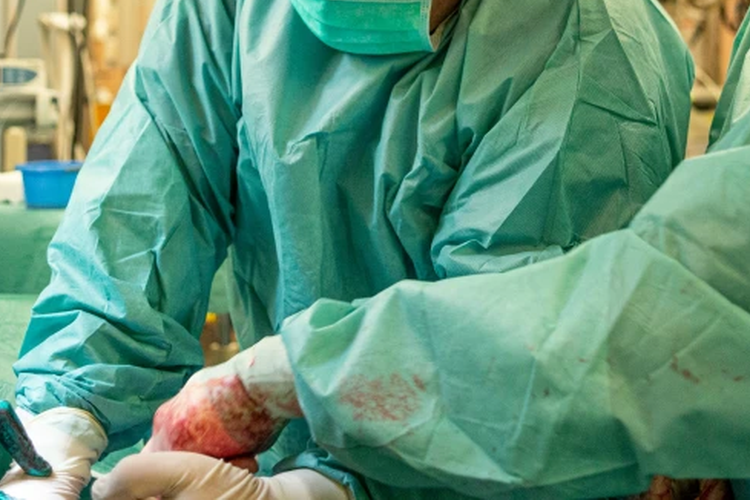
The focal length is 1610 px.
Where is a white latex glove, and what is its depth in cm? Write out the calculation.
Location: (230, 405)
Opposite edges: (146, 451), (292, 373)
Size in the image = √((292 - 146)² + (451 - 373)²) = 166 px
True size ≈ 12.2 cm
Distance = focal length × true size / size in the image = 1610 × 12.2 / 166 = 118.3 cm
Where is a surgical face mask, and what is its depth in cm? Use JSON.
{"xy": [361, 8], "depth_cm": 131.6}
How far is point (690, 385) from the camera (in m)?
1.04
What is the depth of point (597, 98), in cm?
123.9
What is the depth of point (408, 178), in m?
1.29
